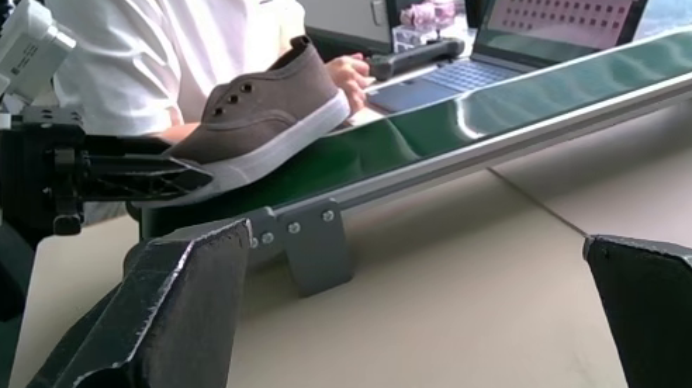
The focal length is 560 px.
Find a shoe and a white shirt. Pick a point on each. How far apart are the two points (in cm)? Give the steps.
Shoe: at (262, 117), depth: about 36.7 cm
White shirt: at (173, 14), depth: about 73.2 cm
Offset across the image: about 27.9 cm
Depth offset = 73.2 - 36.7 = 36.5 cm
Distance = sqrt(offset across the image^2 + depth offset^2) = sqrt(27.9^2 + 36.5^2) = 45.9 cm
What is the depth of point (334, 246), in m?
0.37
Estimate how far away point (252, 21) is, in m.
0.84
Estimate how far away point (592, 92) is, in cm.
40.6
